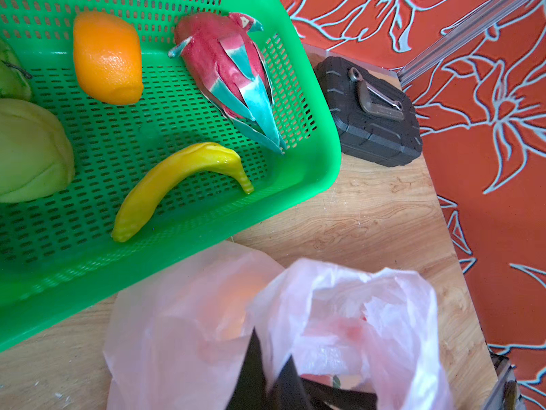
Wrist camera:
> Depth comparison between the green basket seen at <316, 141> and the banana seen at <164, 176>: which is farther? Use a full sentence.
Comparing the green basket seen at <316, 141> with the banana seen at <164, 176>, the object at greater depth is the green basket.
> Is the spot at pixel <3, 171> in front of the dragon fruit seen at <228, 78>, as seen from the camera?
yes
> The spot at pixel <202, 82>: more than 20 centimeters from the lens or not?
yes
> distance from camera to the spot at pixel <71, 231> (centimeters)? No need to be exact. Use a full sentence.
The estimated depth of the spot at pixel <71, 231> from the camera is 21 centimeters.
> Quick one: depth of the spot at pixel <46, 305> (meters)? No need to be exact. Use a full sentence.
The distance between the lens and the spot at pixel <46, 305> is 0.13 meters.
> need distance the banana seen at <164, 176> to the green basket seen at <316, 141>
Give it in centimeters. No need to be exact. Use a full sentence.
The banana seen at <164, 176> and the green basket seen at <316, 141> are 18 centimeters apart.
